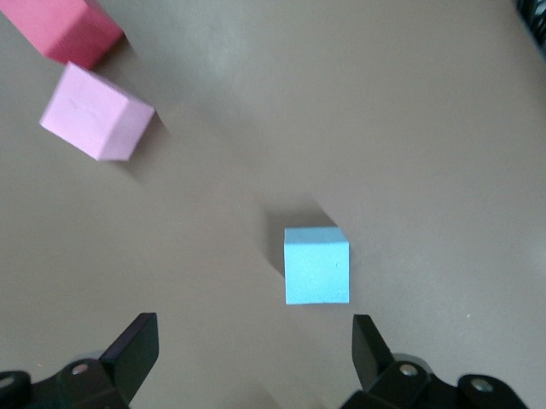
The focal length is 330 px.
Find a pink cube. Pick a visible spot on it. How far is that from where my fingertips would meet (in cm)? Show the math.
Where the fingertips would meet: pixel (254, 333), depth ≈ 16.4 cm
Pink cube: pixel (96, 112), depth ≈ 29.1 cm
Forward = object depth - fingertip depth = 29.1 - 16.4 = 12.7 cm
Right of the fingertips ≈ -14.8 cm
Down from the fingertips ≈ -14.7 cm
Straight-line distance = √(forward² + right² + down²) = √(12.7² + (-14.8)² + (-14.7)²) = 24.4 cm
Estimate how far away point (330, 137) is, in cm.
34.5
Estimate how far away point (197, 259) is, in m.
0.37
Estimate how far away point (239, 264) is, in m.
0.37
